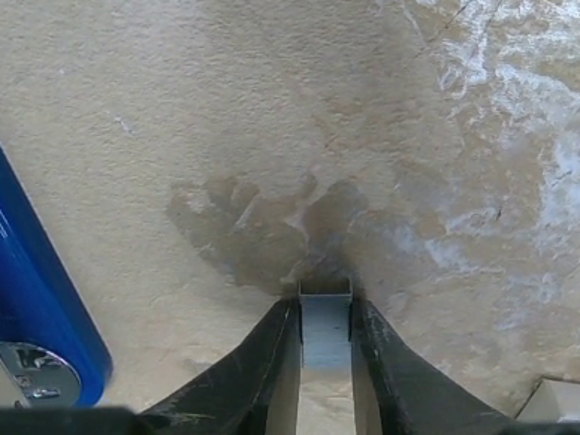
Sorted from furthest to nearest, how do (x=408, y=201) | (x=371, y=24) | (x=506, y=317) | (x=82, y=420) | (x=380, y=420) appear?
(x=506, y=317) > (x=408, y=201) > (x=371, y=24) > (x=380, y=420) > (x=82, y=420)

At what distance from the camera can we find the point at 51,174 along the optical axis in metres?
0.13

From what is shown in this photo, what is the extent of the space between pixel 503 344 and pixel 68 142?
0.12 m

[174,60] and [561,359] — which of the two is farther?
[561,359]

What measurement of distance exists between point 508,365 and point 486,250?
4.4 cm

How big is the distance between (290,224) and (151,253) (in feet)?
0.11

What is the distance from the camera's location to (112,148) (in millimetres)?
124

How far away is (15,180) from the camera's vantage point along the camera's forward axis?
0.13 meters

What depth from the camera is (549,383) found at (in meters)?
0.16

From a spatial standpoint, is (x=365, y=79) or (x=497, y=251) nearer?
(x=365, y=79)

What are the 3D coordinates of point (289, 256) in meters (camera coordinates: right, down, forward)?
(0.000, 0.009, 0.140)

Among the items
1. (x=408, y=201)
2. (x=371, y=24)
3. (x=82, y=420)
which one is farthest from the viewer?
(x=408, y=201)

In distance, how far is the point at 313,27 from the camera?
0.356 ft

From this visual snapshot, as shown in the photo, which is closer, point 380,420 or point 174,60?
point 380,420

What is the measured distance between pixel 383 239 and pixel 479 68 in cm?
4.4

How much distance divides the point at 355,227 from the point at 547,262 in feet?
0.16

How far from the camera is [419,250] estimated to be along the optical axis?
5.43 inches

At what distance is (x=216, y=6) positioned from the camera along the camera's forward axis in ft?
0.35

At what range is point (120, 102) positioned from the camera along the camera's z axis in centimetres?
11.8

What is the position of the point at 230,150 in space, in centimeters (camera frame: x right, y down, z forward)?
(-1.2, -1.4, 12.4)

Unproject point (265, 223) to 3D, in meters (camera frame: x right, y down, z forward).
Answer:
(-0.005, 0.001, 0.134)

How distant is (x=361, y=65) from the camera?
0.368 ft

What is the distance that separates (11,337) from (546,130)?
0.13m
